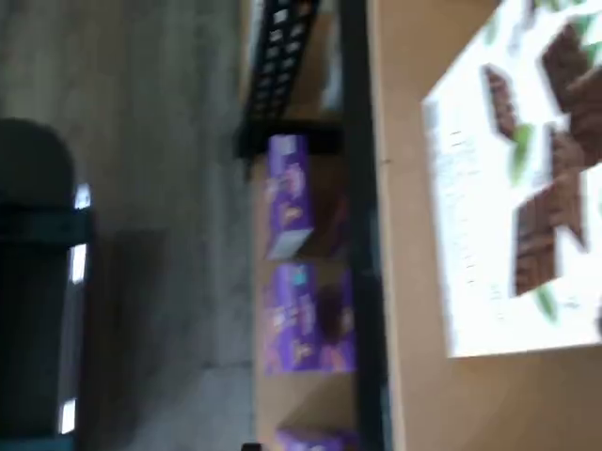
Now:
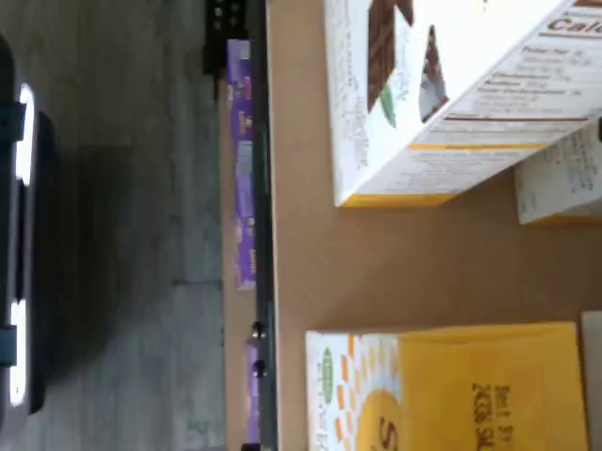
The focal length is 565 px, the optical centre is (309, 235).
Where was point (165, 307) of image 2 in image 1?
[194, 391]
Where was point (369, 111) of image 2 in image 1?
[516, 295]
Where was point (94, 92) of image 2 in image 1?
[130, 177]
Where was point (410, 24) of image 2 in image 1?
[583, 251]
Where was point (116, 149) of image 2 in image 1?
[149, 233]
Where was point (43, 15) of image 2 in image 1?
[82, 104]
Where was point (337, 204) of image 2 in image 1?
[453, 357]
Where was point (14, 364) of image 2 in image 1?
out of view
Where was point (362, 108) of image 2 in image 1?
[502, 289]
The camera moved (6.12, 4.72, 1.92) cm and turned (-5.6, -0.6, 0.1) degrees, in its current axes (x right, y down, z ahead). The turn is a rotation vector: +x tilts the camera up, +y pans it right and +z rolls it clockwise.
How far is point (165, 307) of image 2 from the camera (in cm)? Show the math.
In image 1: (194, 391)
Lens distortion: small
Without the rotation = (194, 391) rotated by (5.6, 0.6, -0.1) degrees = (203, 333)
Shift in x = 203 - 165 = 38 px
Pixels from centre = 203 - 309 = -106 px
Depth = (focal length · move right - pixels from centre · move ahead) / shift = (565 · 6.12 - (-106) · 1.92) / 38 = (3457.8 - (-203.52)) / 38 = 3661.32 / 38 = 96.4 cm
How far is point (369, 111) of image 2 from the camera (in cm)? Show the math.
In image 1: (516, 295)
Lens distortion: small
Without the rotation = (516, 295) rotated by (5.6, 0.6, -0.1) degrees = (522, 239)
Shift in x = 522 - 369 = 153 px
Pixels from centre = 522 - 309 = 213 px
Depth = (focal length · move right - pixels from centre · move ahead) / shift = (565 · 6.12 - 213 · 1.92) / 153 = (3457.8 - 408.96) / 153 = 3048.84 / 153 = 19.9 cm
